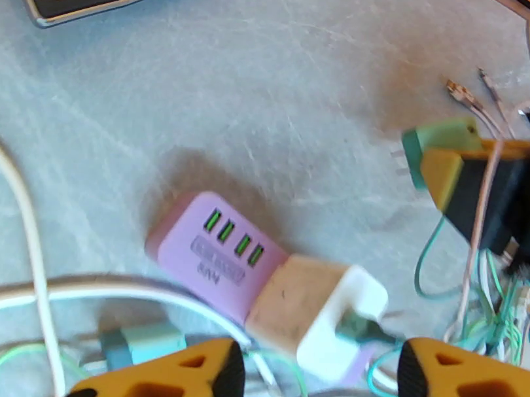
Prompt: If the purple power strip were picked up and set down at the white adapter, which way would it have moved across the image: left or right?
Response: Right.

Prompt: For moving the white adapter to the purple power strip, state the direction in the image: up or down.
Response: Up.

